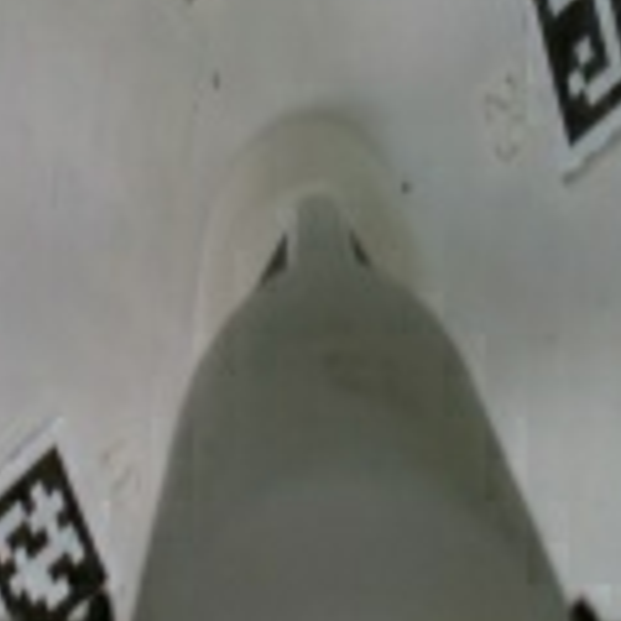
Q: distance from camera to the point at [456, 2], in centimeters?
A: 15.1
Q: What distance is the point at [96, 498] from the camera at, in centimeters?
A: 16.6
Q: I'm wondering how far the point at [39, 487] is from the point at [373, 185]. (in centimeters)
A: 7.4
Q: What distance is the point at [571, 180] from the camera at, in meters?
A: 0.160
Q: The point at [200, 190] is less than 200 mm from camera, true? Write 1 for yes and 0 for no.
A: 1
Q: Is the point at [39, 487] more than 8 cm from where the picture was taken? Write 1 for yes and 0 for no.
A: 1
